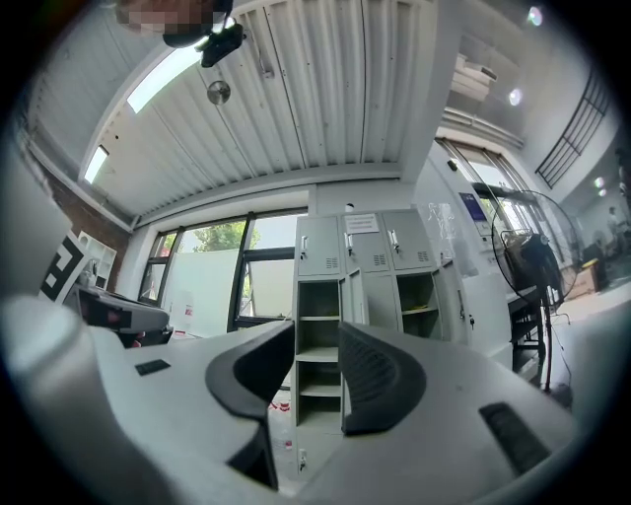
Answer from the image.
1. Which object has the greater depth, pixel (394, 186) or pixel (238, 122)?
Pixel (394, 186).
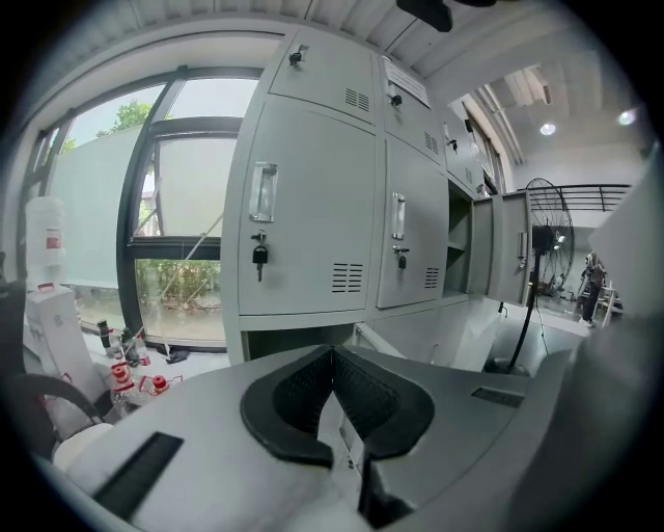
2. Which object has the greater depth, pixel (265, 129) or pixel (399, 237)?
Pixel (399, 237).
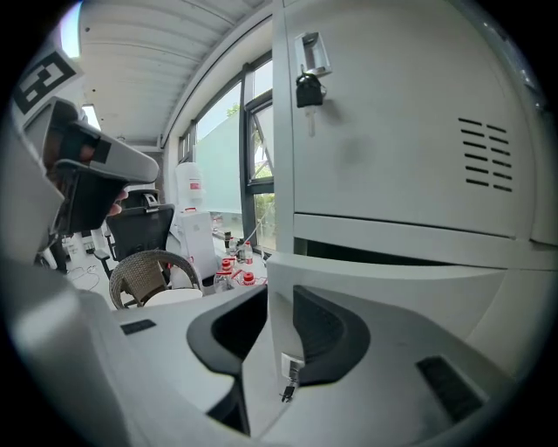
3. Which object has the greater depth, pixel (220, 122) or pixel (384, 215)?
Pixel (220, 122).
